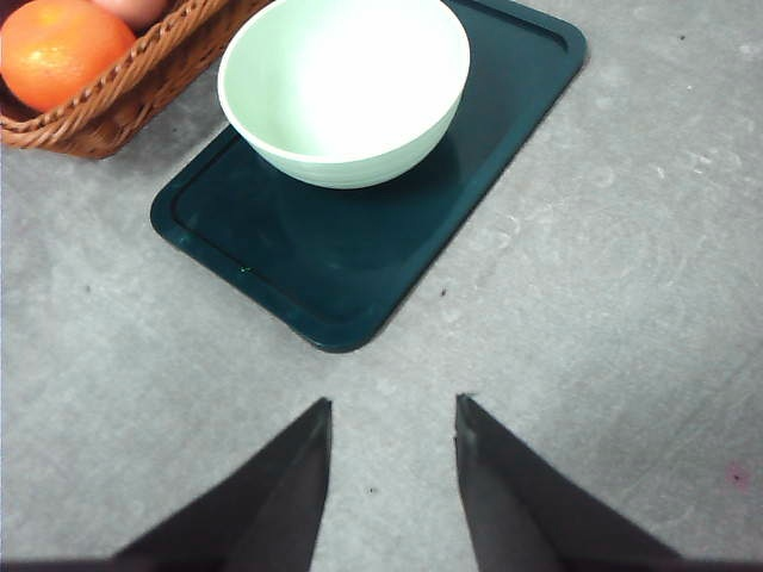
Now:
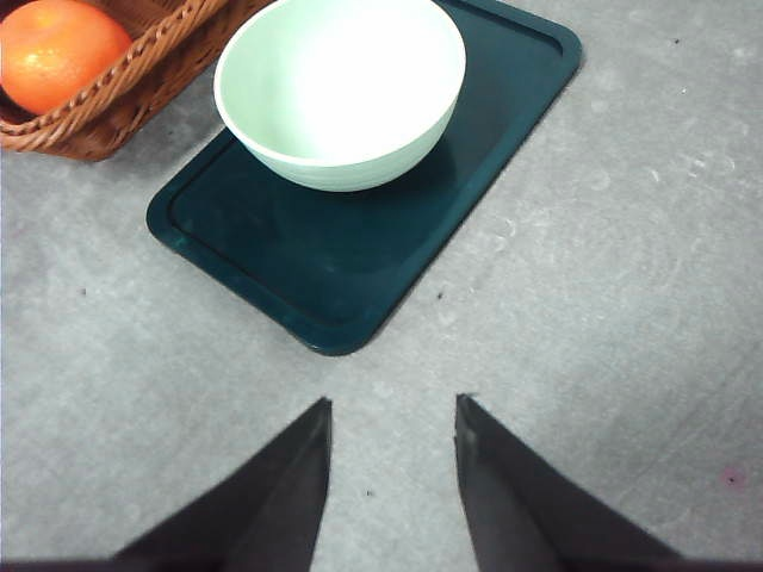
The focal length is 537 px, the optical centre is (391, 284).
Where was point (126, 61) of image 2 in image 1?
[130, 58]
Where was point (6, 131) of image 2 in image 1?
[10, 128]
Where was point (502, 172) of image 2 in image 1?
[506, 169]
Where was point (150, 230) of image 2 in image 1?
[154, 227]
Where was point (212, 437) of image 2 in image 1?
[216, 434]
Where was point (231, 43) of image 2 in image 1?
[235, 40]
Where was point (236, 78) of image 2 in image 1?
[240, 75]
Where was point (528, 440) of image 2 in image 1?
[531, 438]
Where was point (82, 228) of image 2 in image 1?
[87, 225]
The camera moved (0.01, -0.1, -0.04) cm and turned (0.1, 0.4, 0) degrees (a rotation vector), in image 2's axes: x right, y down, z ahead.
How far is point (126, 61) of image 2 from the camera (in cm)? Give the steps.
In image 1: (130, 58)
Lens distortion: small
With the camera's turn undone = (130, 58) rotated by (-0.1, -0.4, 0) degrees = (126, 58)
Parallax in y = 58 − 61 = -3 px, too small to triangulate
Estimated depth ≈ 30.7 cm
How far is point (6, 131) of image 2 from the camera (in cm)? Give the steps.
In image 1: (10, 128)
Lens distortion: small
With the camera's turn undone = (10, 128) rotated by (-0.1, -0.4, 0) degrees = (5, 128)
Parallax in y = 128 − 131 = -3 px, too small to triangulate
Estimated depth ≈ 29.1 cm
